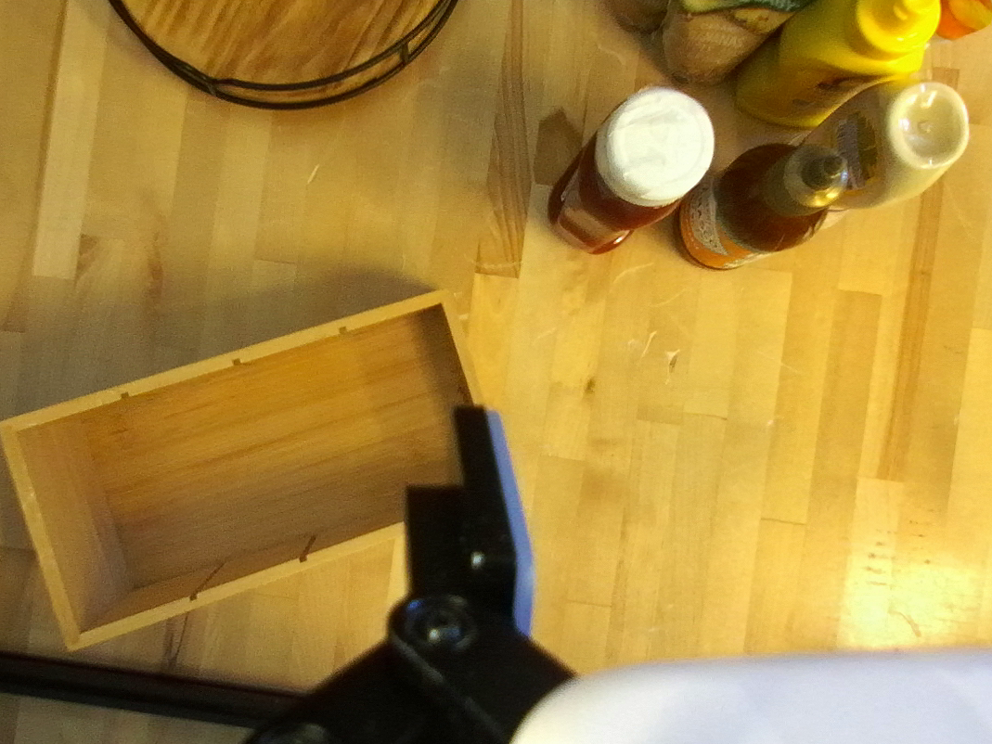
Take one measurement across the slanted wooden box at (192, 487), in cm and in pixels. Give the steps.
True size: about 26.8 cm
Edge pixels: (32, 537), (473, 400)
Size in the image = sqrt((473 - 32)^2 + (537 - 400)^2) = 462 px
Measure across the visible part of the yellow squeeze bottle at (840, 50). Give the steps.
True size: about 5.3 cm
Edge pixels: (814, 2), (861, 89)
Size in the image = sqrt((861 - 814)^2 + (89 - 2)^2) = 99 px
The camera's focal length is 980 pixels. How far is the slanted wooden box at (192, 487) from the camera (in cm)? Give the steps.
Depth = focal length * true size / size in the image = 980 * 26.8 / 462 = 56.8 cm
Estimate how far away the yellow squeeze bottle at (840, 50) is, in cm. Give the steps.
Depth = focal length * true size / size in the image = 980 * 5.3 / 99 = 52.5 cm
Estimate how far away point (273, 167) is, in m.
0.621
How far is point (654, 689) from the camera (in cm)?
7.8
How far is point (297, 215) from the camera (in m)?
0.621
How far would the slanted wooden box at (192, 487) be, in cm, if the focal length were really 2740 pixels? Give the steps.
Depth = focal length * true size / size in the image = 2740 * 26.8 / 462 = 158.9 cm
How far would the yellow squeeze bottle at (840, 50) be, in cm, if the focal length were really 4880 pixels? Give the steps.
Depth = focal length * true size / size in the image = 4880 * 5.3 / 99 = 261.3 cm
